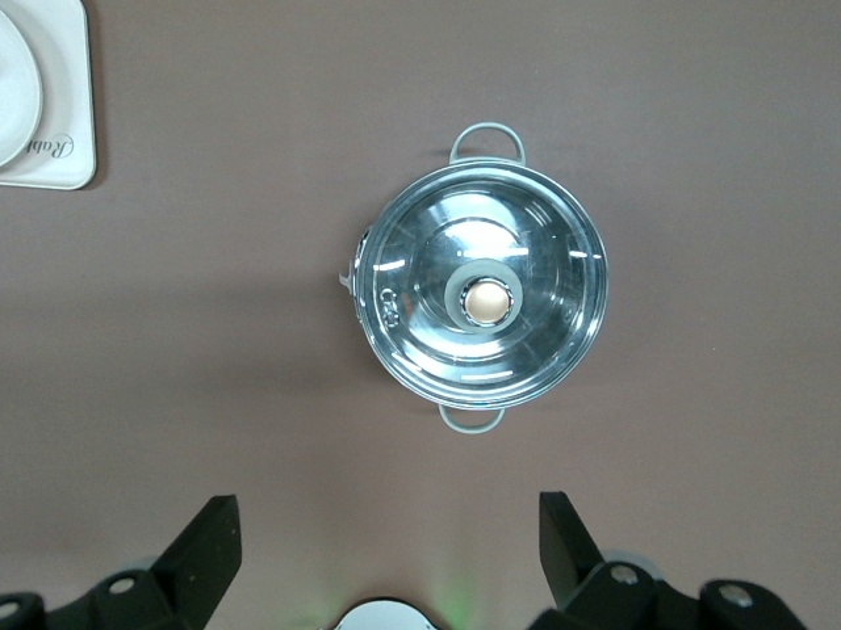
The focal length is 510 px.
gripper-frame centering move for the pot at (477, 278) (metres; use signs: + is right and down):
+0.06, -0.06
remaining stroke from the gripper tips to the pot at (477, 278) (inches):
11
